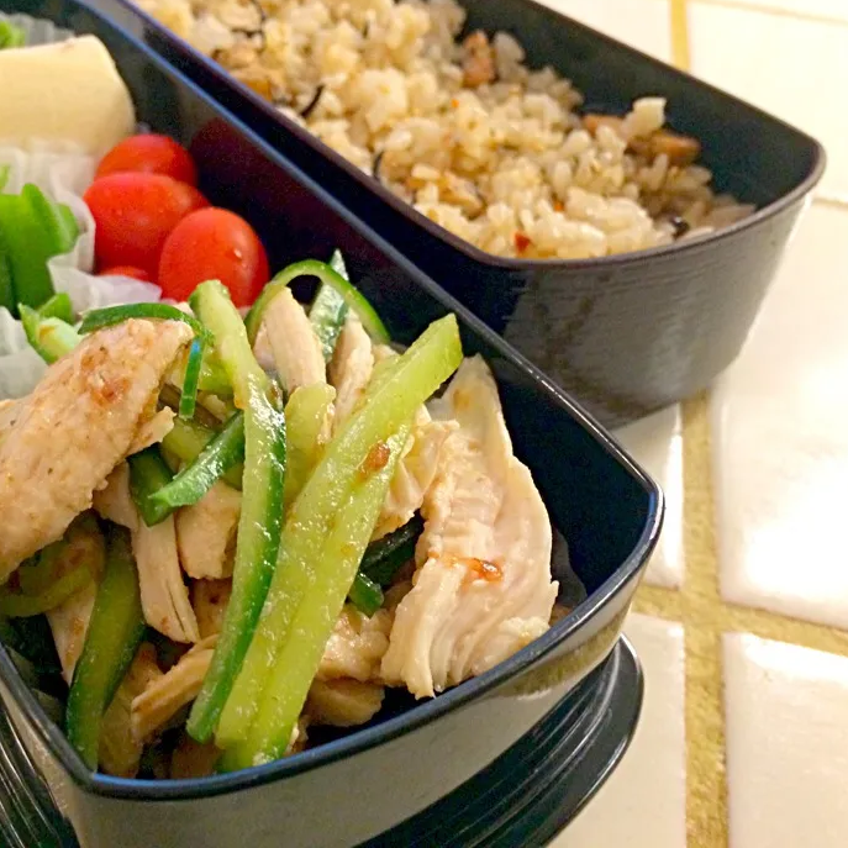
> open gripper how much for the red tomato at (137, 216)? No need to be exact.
19 millimeters.
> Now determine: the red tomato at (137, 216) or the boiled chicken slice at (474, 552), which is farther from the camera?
The red tomato.
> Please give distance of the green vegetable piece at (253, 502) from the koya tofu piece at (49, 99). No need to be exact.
127 millimeters.
